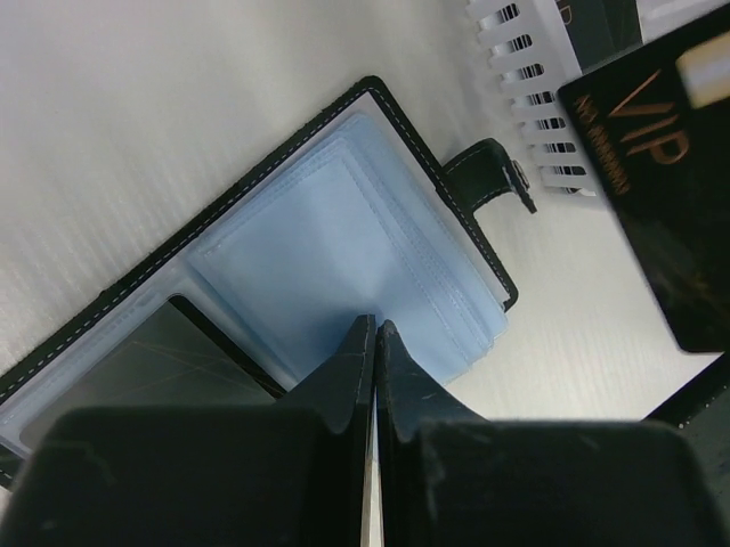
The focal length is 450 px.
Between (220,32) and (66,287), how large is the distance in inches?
3.26

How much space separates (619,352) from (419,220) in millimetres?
143

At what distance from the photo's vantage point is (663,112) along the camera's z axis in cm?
9.1

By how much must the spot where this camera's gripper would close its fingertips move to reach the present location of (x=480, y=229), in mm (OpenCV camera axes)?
(39, -35, 12)

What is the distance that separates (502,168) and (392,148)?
4.1 centimetres

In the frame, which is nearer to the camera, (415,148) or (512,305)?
(415,148)

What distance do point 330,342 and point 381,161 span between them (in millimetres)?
61

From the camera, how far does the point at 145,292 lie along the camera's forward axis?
0.12 meters

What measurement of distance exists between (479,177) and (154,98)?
10.4cm

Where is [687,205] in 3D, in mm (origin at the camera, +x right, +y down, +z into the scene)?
(70, -15, 98)

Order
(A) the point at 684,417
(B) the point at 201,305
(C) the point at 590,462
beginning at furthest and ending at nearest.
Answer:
(A) the point at 684,417
(B) the point at 201,305
(C) the point at 590,462

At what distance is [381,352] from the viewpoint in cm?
11.2

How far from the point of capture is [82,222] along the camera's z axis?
119 mm

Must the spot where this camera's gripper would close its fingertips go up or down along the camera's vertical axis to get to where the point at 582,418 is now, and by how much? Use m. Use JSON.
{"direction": "down", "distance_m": 0.052}

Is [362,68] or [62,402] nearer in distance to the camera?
[62,402]

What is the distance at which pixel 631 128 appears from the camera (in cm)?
9.6

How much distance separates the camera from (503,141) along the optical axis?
0.559ft

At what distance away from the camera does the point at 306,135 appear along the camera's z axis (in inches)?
5.43

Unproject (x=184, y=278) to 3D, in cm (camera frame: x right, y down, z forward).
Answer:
(-5.3, 0.1, 12.6)

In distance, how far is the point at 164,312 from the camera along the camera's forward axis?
12.4 cm

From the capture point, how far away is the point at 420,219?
149 millimetres

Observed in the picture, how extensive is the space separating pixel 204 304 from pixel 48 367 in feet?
0.14

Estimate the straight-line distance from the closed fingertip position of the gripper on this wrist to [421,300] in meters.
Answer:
0.02

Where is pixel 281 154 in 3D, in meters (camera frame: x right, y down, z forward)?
(-0.027, -0.037, 0.136)

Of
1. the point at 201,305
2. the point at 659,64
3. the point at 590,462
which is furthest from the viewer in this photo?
the point at 201,305

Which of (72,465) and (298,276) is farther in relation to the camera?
(298,276)

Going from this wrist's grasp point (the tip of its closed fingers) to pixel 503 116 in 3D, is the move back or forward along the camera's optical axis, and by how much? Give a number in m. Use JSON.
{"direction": "forward", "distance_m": 0.019}
